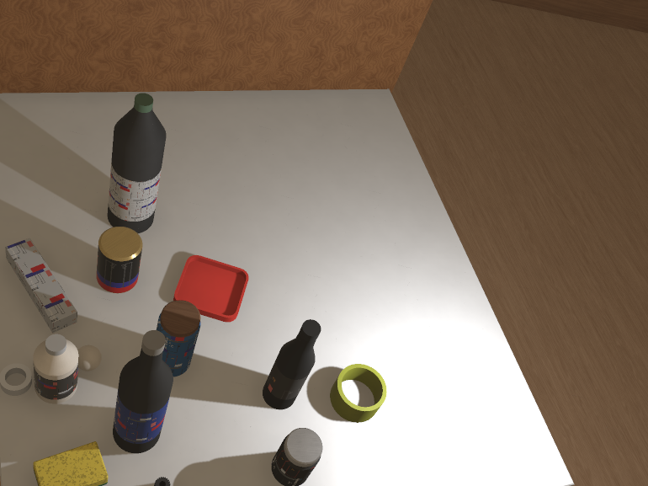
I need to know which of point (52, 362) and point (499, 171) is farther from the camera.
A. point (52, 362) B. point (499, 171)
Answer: B.
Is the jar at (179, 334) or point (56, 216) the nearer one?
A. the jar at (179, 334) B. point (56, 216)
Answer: A.
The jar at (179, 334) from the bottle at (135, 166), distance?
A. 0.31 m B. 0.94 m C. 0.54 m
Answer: A.
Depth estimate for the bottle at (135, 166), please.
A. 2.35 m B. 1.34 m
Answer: B.
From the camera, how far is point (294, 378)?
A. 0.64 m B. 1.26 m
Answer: B.
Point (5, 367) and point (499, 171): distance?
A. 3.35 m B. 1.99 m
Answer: B.
